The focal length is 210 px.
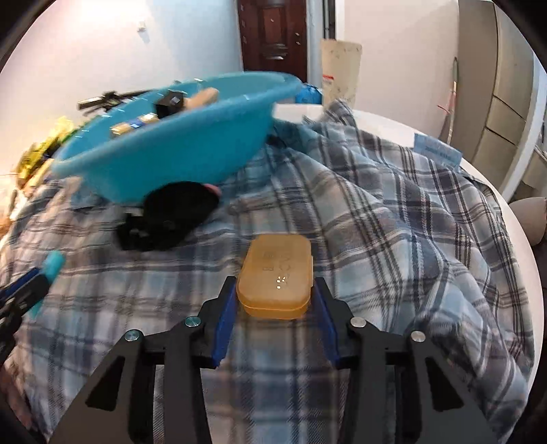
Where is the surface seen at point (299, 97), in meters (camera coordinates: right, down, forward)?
(0.339, -1.619, 2.229)

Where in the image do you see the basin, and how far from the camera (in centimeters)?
(178, 147), 13.8 centimeters

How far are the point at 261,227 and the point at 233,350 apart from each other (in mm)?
101

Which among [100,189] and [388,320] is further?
[100,189]

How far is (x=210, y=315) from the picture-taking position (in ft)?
0.273

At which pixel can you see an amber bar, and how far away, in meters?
(277, 267), 0.119 meters

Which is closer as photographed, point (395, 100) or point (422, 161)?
point (422, 161)

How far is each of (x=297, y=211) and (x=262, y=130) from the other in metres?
0.101

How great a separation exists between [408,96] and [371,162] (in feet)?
5.161

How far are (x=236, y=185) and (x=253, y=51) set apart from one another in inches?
160.58

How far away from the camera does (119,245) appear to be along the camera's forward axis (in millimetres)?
156

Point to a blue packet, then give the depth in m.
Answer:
(436, 151), 0.225 m

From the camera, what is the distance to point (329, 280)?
0.139 m

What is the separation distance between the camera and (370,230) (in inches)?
5.38

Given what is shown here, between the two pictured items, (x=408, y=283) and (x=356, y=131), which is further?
(x=356, y=131)

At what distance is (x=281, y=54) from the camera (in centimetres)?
281.4

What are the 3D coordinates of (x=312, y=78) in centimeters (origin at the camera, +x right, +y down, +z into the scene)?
(67.4, -252.9, 283.4)

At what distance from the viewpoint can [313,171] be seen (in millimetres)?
176

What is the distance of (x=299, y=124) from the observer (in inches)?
9.86

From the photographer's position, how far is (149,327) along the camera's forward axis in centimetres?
11.9
